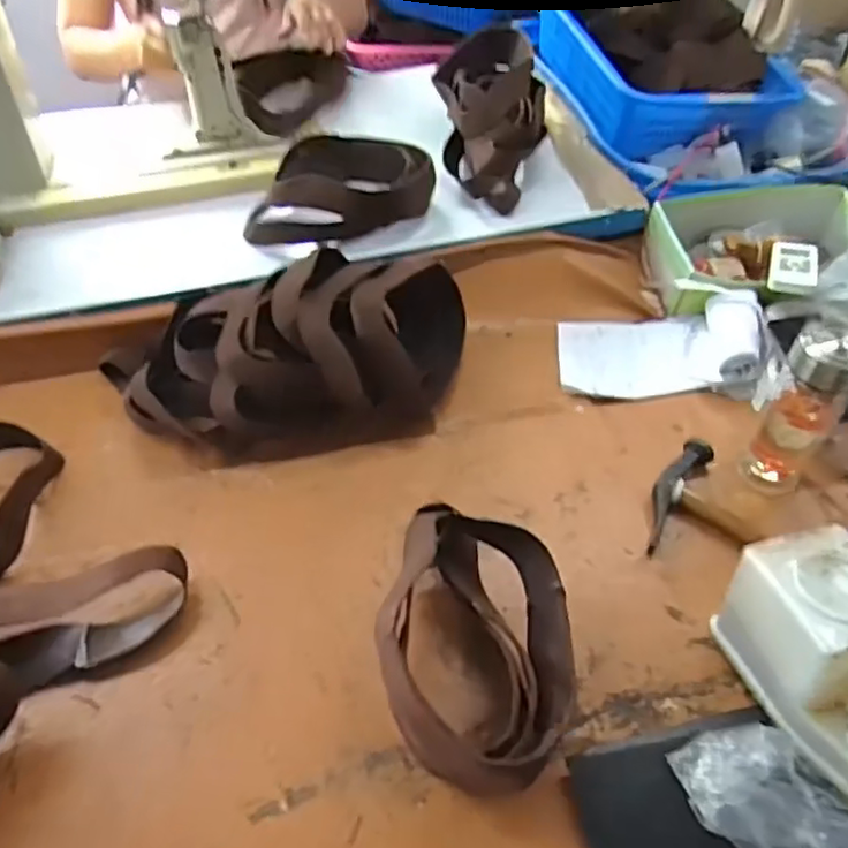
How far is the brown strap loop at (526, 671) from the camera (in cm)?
64.8
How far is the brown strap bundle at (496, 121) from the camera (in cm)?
107.2
